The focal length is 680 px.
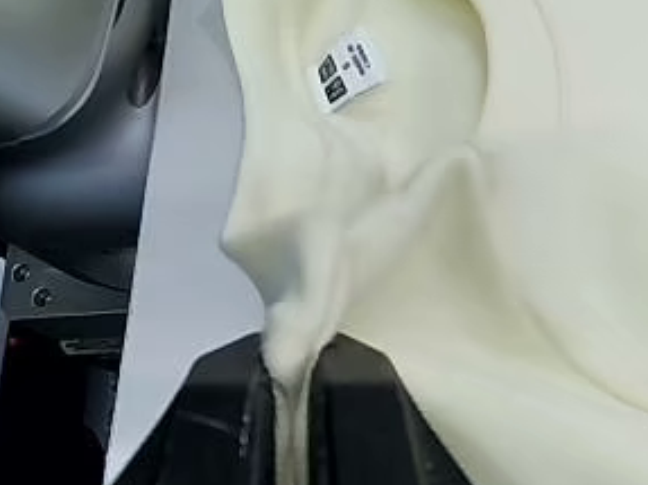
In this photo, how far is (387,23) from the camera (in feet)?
0.554

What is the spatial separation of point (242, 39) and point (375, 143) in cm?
3.7

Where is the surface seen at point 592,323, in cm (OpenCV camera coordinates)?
(4.4, 1.4, 11.4)

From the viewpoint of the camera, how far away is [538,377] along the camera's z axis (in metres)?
0.110

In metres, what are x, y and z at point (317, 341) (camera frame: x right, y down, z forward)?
(-0.001, 0.013, 0.085)

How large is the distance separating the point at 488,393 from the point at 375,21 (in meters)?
0.099

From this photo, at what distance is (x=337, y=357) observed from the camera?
0.267 feet

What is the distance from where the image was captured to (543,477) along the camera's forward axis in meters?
0.103

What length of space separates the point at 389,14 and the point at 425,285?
0.263 feet

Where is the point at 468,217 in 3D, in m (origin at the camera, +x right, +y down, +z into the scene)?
(0.026, -0.004, 0.125)

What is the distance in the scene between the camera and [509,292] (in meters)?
0.116

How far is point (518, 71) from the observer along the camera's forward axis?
6.08 inches

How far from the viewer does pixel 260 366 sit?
0.263ft

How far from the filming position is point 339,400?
0.073 metres

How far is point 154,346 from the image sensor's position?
17.3 centimetres

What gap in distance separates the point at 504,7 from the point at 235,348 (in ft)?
0.385

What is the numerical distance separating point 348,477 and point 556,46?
125 millimetres
